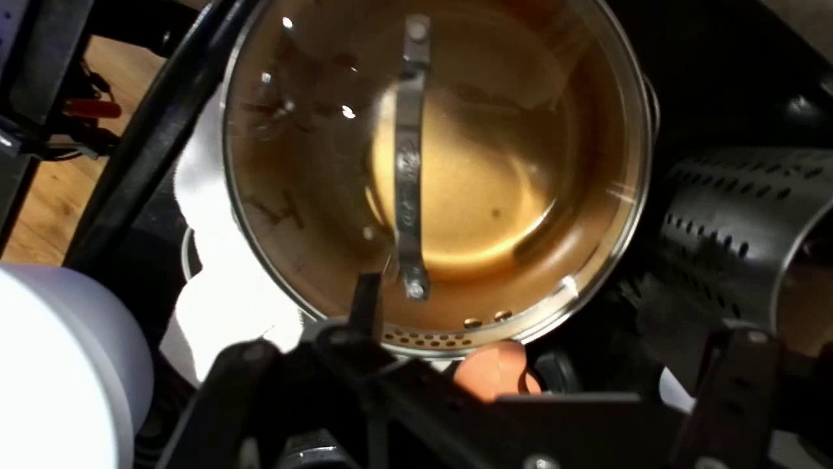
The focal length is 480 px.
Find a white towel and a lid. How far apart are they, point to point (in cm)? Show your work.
White towel: at (235, 308), depth ≈ 36.5 cm
Lid: at (533, 137), depth ≈ 35.1 cm
Gap in the image plane ≈ 25.8 cm
Depth gap = 36.5 − 35.1 = 1.4 cm
Straight-line distance = √(gap in the image plane² + depth gap²) = √(25.8² + 1.4²) = 25.8 cm
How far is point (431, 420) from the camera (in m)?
0.08
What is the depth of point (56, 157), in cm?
48.9
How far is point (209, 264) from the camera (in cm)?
37.4
